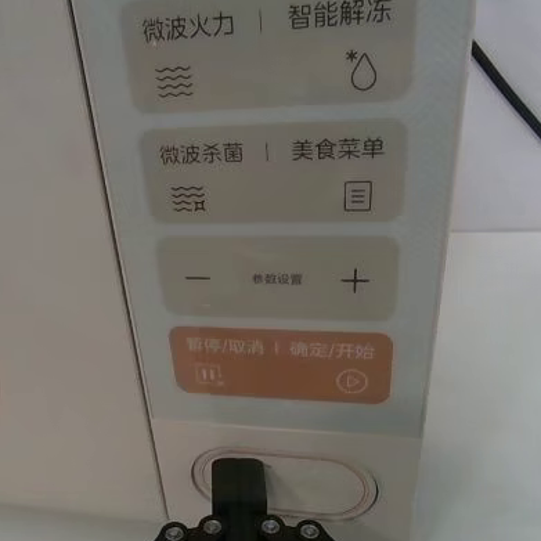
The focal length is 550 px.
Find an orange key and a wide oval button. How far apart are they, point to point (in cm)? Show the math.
Orange key: at (277, 364), depth ≈ 14.4 cm
Wide oval button: at (321, 489), depth ≈ 16.4 cm
Difference in the image plane ≈ 4.4 cm
Depth difference = 16.4 - 14.4 = 2.0 cm
Distance = sqrt(difference in the image plane^2 + depth difference^2) = sqrt(4.4^2 + 2.0^2) = 4.8 cm
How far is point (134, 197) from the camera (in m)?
0.129
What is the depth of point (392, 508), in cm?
16.2
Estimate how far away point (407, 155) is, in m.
0.112
